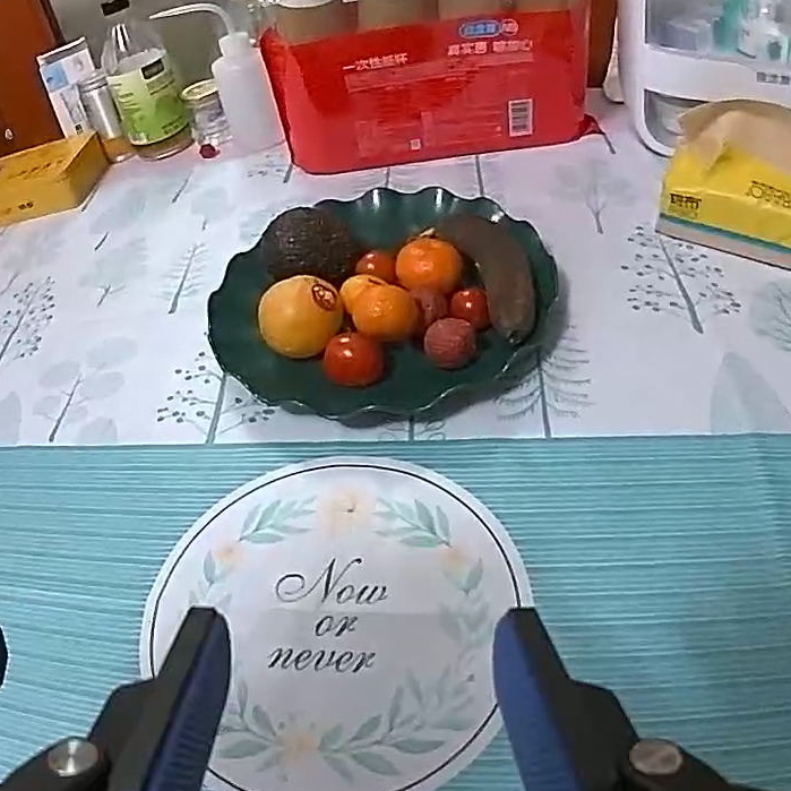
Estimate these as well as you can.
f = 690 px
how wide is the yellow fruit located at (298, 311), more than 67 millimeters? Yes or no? no
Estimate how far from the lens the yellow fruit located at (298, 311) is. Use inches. It's roughly 16.7 inches from the lens.
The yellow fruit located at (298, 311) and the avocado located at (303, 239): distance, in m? 0.068 meters or so.
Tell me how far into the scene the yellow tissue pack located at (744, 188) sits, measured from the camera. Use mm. 427 millimeters from the camera.
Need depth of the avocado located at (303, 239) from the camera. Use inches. Its depth is about 18.1 inches.
